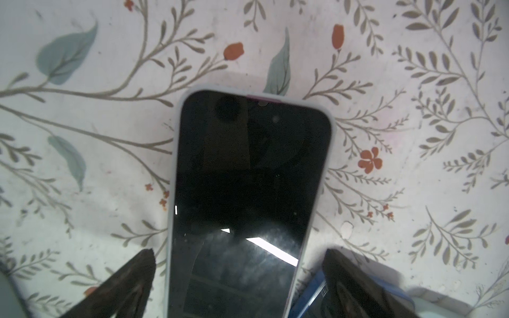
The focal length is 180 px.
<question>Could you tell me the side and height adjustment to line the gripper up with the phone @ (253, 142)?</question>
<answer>Slide 0.8 centimeters right and 5.6 centimeters up.</answer>
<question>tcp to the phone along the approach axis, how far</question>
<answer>1.6 centimeters or so.</answer>
